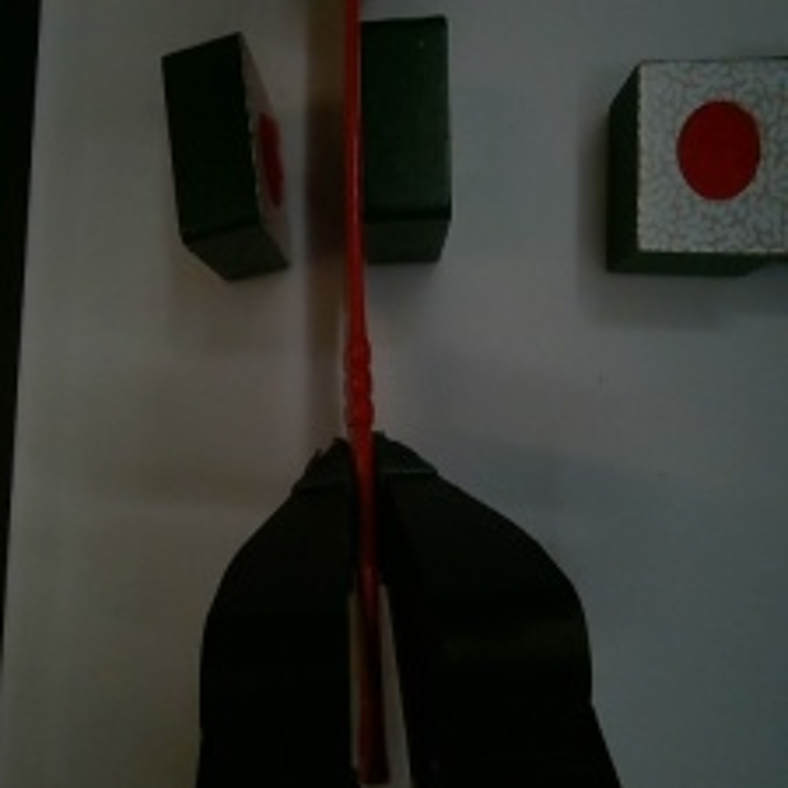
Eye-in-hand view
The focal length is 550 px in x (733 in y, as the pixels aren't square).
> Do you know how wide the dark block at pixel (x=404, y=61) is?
0.7 in.
